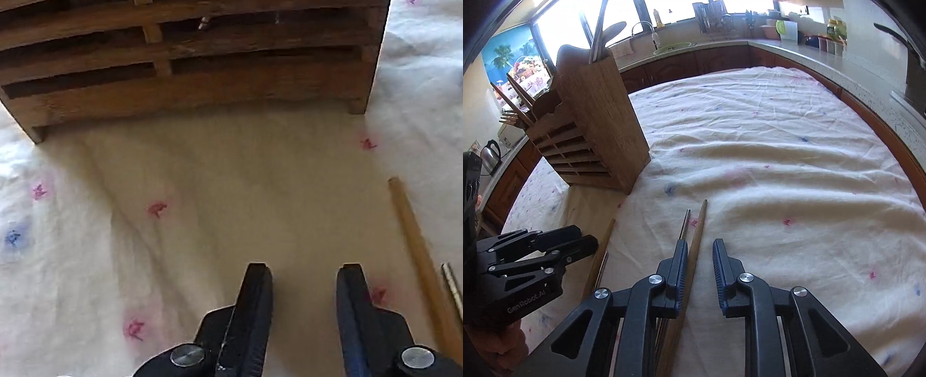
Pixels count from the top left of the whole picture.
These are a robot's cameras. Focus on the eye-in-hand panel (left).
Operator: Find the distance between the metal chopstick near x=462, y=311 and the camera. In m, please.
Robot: The camera is 0.114 m from the metal chopstick near x=462, y=311.
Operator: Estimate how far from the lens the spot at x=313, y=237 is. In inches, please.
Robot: The spot at x=313, y=237 sits about 5.3 in away.
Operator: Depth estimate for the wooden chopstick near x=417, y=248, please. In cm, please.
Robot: Around 12.7 cm.
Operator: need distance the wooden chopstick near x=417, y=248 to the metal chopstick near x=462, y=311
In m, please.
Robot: It comes to 0.026 m.
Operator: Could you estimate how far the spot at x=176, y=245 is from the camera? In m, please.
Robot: Maybe 0.138 m.
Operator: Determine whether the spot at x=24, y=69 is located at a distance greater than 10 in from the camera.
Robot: no
